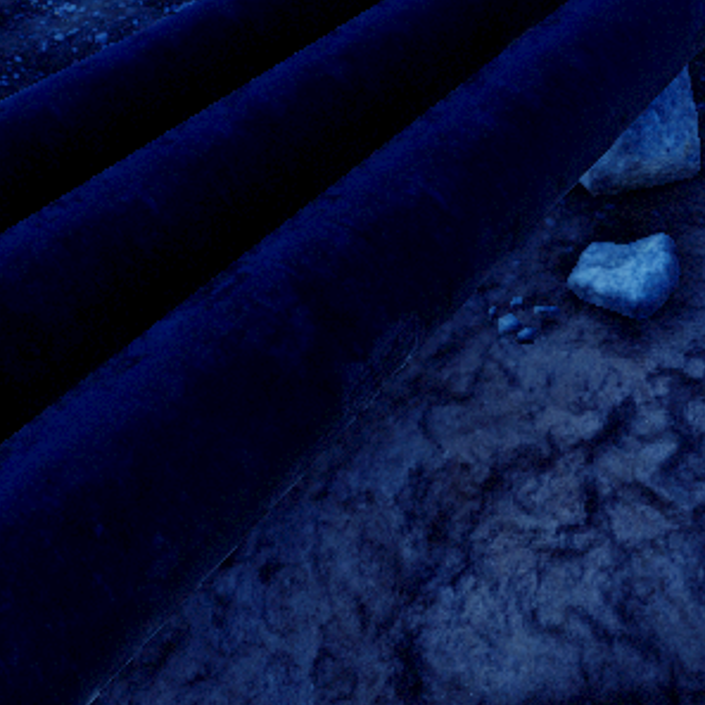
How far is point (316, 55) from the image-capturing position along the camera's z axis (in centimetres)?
346

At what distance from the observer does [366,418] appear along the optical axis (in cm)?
406

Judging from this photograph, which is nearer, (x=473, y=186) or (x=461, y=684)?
(x=473, y=186)

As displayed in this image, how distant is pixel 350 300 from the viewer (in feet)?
8.31

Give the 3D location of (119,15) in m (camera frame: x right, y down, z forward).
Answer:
(-1.91, -2.79, 5.68)

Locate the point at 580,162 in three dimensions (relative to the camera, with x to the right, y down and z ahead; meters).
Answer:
(0.96, -0.85, 3.45)

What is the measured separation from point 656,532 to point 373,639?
1.25m

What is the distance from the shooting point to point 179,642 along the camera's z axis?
3643 mm

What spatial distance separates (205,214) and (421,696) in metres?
2.15

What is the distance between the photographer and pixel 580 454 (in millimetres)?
3817

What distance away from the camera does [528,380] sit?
404cm

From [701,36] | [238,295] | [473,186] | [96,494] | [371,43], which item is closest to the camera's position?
[96,494]

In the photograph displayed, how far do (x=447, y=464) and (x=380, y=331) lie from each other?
58.0 inches

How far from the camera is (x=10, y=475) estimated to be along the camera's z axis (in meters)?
1.98

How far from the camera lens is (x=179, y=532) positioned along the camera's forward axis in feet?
6.93

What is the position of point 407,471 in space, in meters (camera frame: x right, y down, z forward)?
(0.22, 0.52, 3.93)

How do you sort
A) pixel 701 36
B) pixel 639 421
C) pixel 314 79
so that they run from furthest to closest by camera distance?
pixel 701 36 → pixel 639 421 → pixel 314 79

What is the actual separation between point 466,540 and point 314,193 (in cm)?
168

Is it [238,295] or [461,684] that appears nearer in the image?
[238,295]

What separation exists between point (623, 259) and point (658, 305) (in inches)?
11.0

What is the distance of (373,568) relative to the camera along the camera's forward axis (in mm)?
3782

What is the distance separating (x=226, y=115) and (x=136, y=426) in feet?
5.18

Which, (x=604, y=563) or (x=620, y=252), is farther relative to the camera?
(x=620, y=252)
